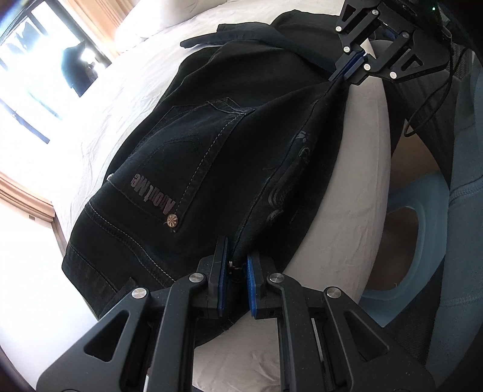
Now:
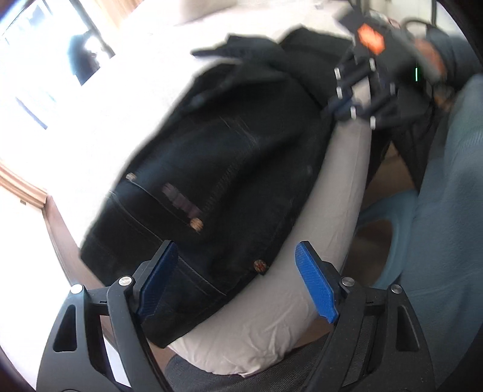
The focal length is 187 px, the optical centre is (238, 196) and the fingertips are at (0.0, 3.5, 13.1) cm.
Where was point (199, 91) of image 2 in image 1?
[183, 77]
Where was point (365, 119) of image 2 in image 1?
[382, 77]
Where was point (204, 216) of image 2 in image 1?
[180, 210]
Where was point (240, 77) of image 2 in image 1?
[226, 53]
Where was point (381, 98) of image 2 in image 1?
[396, 49]
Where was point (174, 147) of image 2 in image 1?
[155, 139]
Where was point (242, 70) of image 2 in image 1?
[229, 46]
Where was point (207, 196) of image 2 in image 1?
[184, 186]
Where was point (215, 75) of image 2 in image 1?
[202, 59]
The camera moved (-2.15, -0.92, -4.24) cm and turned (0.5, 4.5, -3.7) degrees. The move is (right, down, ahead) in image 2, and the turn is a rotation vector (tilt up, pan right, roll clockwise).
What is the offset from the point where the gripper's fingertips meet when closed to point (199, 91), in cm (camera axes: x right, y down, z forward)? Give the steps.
In image 1: (183, 77)
Lens distortion: too large to triangulate
Depth by eye ≈ 24.3 cm
Right of the camera ≈ -6.0 cm
Down from the camera ≈ -15.7 cm
Offset = (right, down, depth) − fingertips = (-6.0, -15.7, 24.3) − (0.0, 3.5, 13.1) = (-6.0, -19.2, 11.2) cm
Would the fingertips close on that exact spot? no
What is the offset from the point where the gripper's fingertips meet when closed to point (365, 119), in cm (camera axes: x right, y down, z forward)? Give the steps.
In image 1: (382, 77)
Lens distortion: too large to triangulate
Depth by eye ≈ 16.4 cm
Right of the camera ≈ 14.5 cm
Down from the camera ≈ -8.7 cm
Offset = (right, down, depth) − fingertips = (14.5, -8.7, 16.4) − (0.0, 3.5, 13.1) = (14.5, -12.2, 3.3) cm
Would the fingertips close on that exact spot? no
